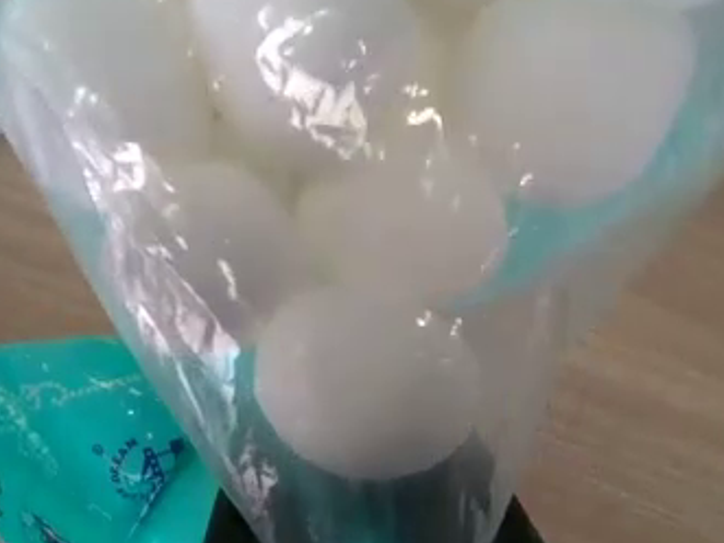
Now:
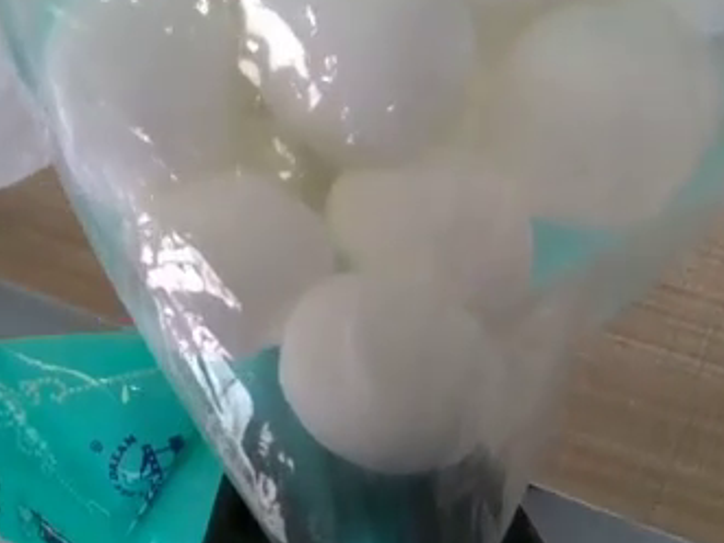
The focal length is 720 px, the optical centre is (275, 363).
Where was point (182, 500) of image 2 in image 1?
moved
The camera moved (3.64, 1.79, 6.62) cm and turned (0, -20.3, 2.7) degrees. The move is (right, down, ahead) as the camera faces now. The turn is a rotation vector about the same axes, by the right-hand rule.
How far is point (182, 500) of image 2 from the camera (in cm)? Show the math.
Same point in image 1: it moved, so can't triangulate
Depth: about 10.8 cm
